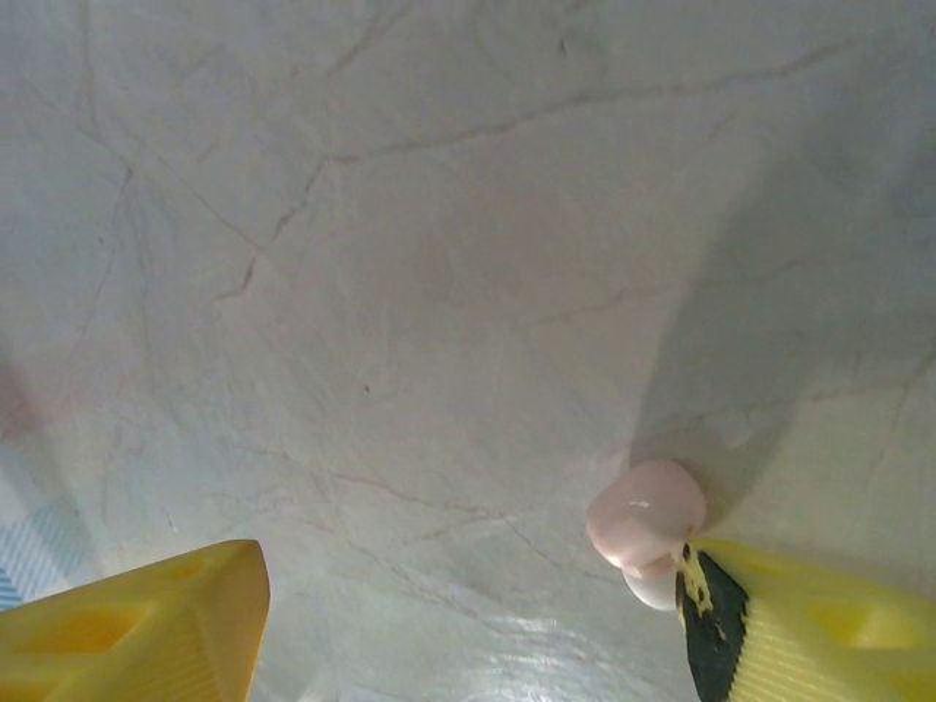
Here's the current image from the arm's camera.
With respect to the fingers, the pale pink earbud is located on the right.
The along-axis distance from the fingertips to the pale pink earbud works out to 1.1 cm.
